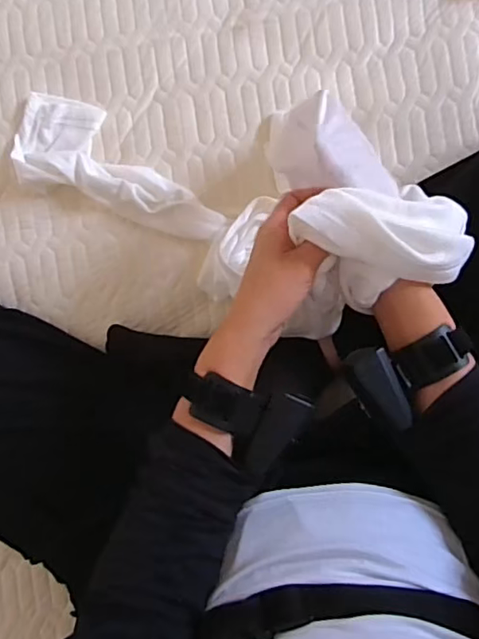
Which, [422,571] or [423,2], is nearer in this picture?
[422,571]

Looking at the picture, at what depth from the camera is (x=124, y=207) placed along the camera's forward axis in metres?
0.592

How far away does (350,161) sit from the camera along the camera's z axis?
0.426 meters

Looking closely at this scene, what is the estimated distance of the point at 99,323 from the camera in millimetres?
597

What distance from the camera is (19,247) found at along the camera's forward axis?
605 millimetres

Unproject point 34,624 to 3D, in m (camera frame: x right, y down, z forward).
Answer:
(-0.214, 0.319, 0.569)

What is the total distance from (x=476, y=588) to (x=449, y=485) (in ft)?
0.248

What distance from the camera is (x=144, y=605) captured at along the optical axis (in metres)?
0.347

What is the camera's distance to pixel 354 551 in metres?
0.384

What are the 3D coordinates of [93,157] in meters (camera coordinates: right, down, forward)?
(-0.155, -0.171, 0.597)

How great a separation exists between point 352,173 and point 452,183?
0.533 ft

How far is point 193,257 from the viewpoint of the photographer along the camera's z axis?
1.955ft

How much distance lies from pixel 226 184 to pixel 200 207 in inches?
1.66

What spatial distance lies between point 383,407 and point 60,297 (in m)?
0.366

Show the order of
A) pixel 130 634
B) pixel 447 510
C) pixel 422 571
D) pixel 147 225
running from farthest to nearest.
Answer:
pixel 147 225 → pixel 447 510 → pixel 422 571 → pixel 130 634

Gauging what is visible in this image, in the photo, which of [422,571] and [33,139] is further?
[33,139]

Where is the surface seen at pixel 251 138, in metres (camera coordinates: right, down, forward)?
(0.014, -0.194, 0.599)

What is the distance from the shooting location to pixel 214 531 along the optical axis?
40.5 cm

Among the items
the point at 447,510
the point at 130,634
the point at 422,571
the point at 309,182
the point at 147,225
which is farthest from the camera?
the point at 147,225

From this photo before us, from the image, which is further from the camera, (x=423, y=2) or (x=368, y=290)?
(x=423, y=2)

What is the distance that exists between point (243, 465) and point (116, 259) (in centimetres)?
28.9

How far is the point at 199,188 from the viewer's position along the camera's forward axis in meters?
0.601

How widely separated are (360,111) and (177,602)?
50.5cm
